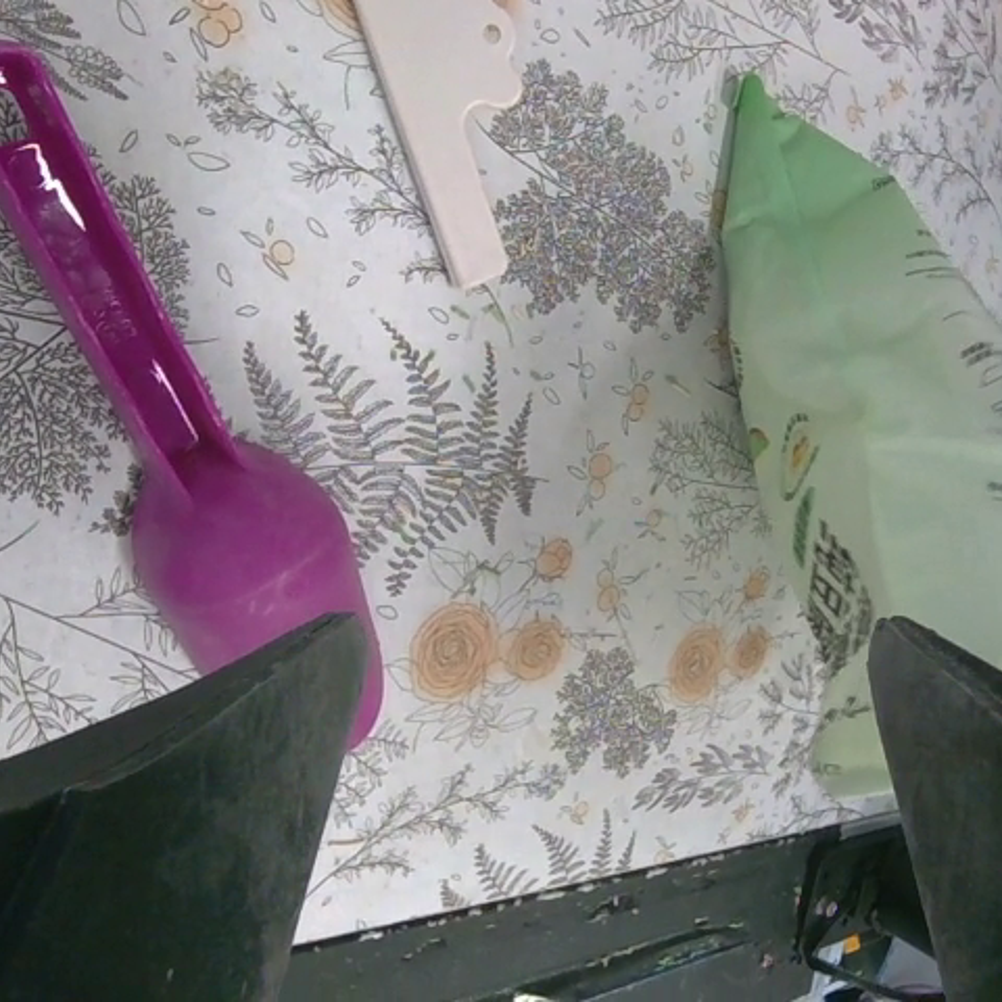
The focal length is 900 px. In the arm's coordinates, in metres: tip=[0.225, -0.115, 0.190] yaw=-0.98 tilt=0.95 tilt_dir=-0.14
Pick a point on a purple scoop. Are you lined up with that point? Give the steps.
Purple scoop: at (232, 543)
Spot straight below the gripper: (266, 488)
Error right in the picture: about -0.013 m
Error up in the picture: about -0.013 m
Picture right, in the arm's axes = (cos(yaw), sin(yaw)) = (cos(-0.98), sin(-0.98)) = (0.557, -0.830)
Picture up, in the arm's axes = (-sin(yaw), cos(yaw)) = (0.830, 0.557)
Move = error right * picture right + error up * picture up = -0.013 * (0.557, -0.830) + (-0.013) * (0.830, 0.557) = (-0.018, 0.004) m
New position = tip + move = (0.225, -0.115) + (-0.018, 0.004) = (0.207, -0.111) m
Length of the move = sqrt((-0.018)^2 + 0.004^2) = 0.018 m
Lined up (within 0.02 m)? 0.018 < 0.02, so yes
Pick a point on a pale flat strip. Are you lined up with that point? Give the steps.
Pale flat strip: at (441, 126)
Spot straight below the gripper: (266, 488)
Error right in the picture: about 0.074 m
Error up in the picture: about 0.108 m
Picture right, in the arm's axes = (cos(yaw), sin(yaw)) = (cos(-0.98), sin(-0.98)) = (0.557, -0.830)
Picture up, in the arm's axes = (-sin(yaw), cos(yaw)) = (0.830, 0.557)
Move = error right * picture right + error up * picture up = 0.074 * (0.557, -0.830) + 0.108 * (0.830, 0.557) = (0.131, -0.001) m
New position = tip + move = (0.225, -0.115) + (0.131, -0.001) = (0.356, -0.116) m
Length of the move = sqrt(0.131^2 + (-0.001)^2) = 0.131 m
Lined up (within 0.02 m)? 0.131 >= 0.02, so no
